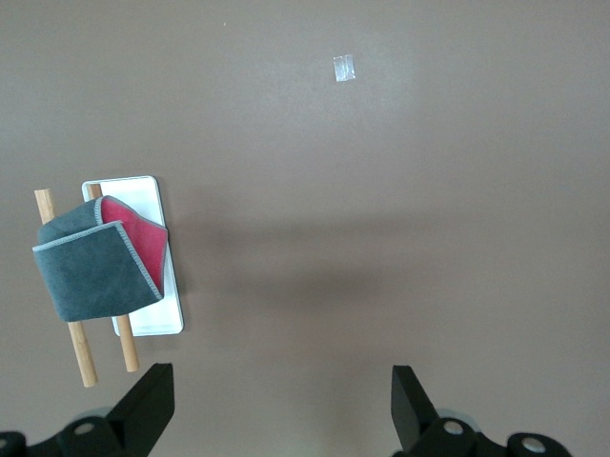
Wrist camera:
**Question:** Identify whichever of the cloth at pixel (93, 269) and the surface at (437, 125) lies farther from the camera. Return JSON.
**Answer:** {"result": "surface at (437, 125)"}

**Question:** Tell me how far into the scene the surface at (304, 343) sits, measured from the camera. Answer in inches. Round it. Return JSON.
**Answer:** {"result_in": 23}

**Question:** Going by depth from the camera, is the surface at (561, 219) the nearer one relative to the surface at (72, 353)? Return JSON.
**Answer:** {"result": true}

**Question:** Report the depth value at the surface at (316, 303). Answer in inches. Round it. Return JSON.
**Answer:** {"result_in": 22}

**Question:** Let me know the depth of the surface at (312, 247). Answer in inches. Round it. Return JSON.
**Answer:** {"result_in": 21}

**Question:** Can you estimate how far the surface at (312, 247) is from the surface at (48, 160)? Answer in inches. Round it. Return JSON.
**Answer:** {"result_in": 16}

